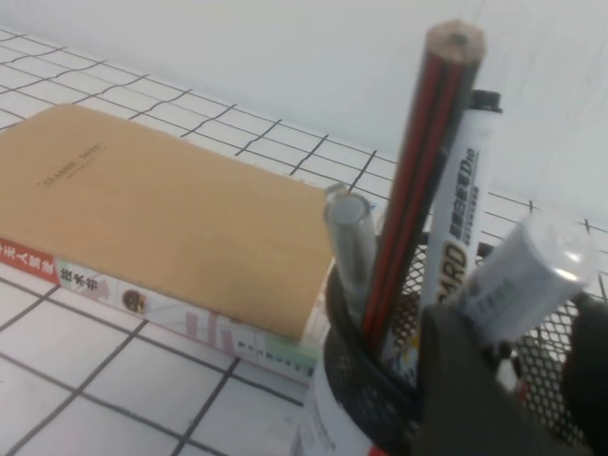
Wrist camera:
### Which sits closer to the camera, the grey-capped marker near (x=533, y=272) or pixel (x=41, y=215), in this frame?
The grey-capped marker near (x=533, y=272)

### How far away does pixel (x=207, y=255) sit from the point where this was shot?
292 millimeters

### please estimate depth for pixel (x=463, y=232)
175 millimeters

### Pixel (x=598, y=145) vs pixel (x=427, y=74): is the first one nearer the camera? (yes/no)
No

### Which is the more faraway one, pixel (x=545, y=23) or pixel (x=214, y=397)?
Pixel (x=545, y=23)

